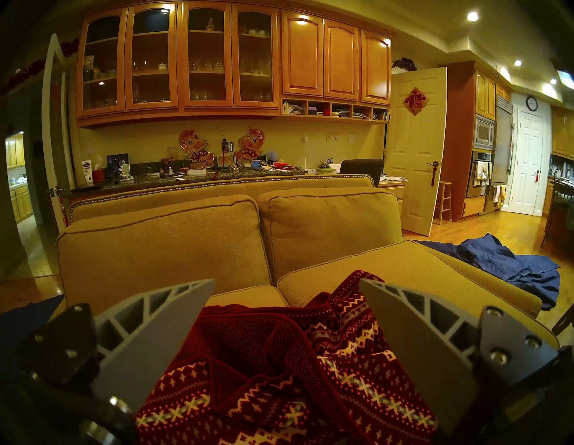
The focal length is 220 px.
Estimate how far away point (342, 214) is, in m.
0.817
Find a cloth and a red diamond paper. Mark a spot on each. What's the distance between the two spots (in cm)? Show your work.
Cloth: at (499, 257), depth: about 188.4 cm
Red diamond paper: at (415, 101), depth: about 233.9 cm
Gap across the image: about 191.9 cm
Depth gap = 233.9 - 188.4 = 45.5 cm
Straight-line distance = sqrt(gap across the image^2 + depth gap^2) = sqrt(191.9^2 + 45.5^2) = 197.2 cm
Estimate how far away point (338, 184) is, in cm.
103.9
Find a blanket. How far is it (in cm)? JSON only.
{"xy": [314, 374], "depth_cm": 25.1}
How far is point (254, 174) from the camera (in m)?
1.655
